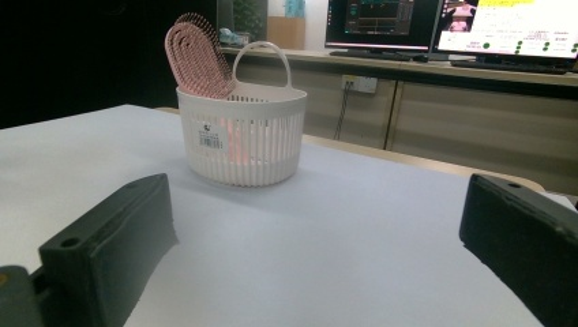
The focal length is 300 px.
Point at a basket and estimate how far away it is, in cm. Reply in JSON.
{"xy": [241, 128], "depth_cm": 31.1}
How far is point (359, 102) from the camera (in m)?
1.509
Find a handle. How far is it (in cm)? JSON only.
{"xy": [259, 44], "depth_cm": 38.2}
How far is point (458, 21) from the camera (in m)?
1.483
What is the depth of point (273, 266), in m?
0.229
